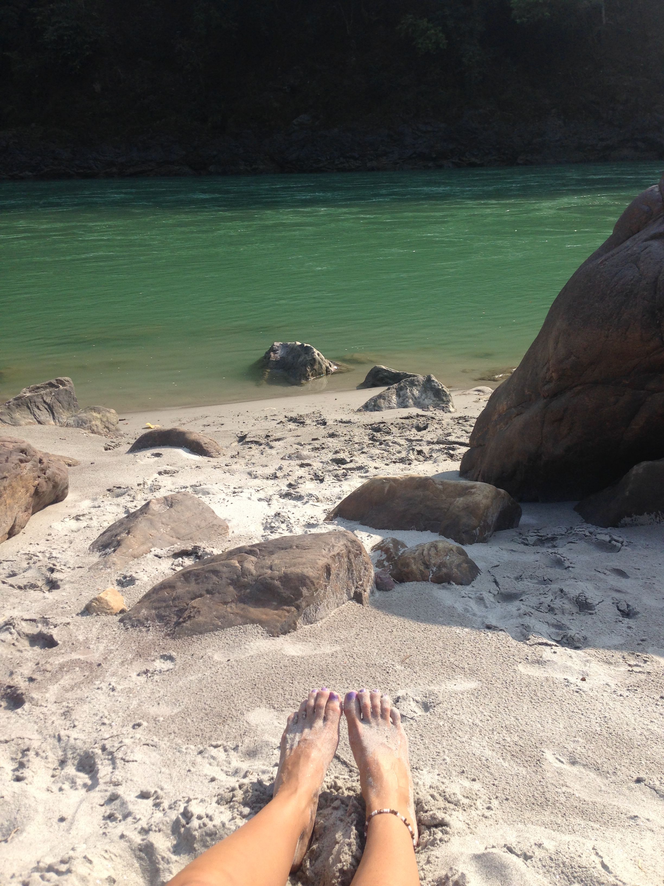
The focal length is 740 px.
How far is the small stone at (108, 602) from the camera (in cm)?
254.7
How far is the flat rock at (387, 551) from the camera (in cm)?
290.0
